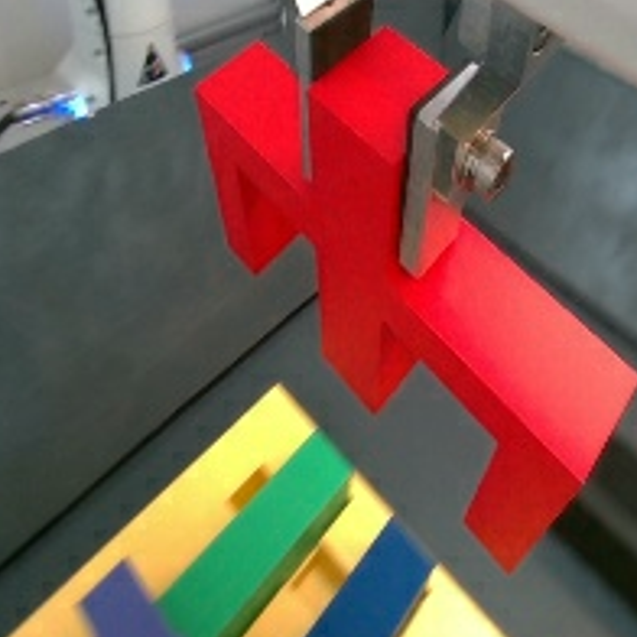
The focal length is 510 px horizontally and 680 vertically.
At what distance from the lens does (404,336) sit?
0.483 feet

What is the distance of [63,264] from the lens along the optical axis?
1.356ft

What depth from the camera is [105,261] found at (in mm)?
432

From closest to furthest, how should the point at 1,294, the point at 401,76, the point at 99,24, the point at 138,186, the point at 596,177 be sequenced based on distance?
the point at 401,76 < the point at 1,294 < the point at 138,186 < the point at 99,24 < the point at 596,177

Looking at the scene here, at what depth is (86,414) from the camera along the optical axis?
42.2 cm

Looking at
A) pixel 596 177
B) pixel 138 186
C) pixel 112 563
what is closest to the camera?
pixel 112 563

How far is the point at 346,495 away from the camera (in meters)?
0.368

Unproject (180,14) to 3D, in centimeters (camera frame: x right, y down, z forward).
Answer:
(-25.4, -42.0, 93.4)

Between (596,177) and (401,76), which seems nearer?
(401,76)

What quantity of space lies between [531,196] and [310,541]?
0.447m

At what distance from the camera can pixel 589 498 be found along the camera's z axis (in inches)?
15.55

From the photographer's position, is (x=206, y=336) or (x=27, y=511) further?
(x=206, y=336)

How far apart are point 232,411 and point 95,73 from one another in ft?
1.077

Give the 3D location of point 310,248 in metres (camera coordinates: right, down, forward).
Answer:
(-0.008, -0.057, 0.551)

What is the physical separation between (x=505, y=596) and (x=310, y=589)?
158 millimetres

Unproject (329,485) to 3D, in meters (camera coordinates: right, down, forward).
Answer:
(0.008, 0.086, 0.350)

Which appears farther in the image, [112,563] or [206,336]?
[206,336]

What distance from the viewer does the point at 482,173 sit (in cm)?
10.4

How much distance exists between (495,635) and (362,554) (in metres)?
0.094

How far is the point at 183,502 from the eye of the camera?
0.369 metres

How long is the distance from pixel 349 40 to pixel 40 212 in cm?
35.2

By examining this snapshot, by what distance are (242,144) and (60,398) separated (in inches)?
12.29

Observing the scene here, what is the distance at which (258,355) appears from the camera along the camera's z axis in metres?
0.514
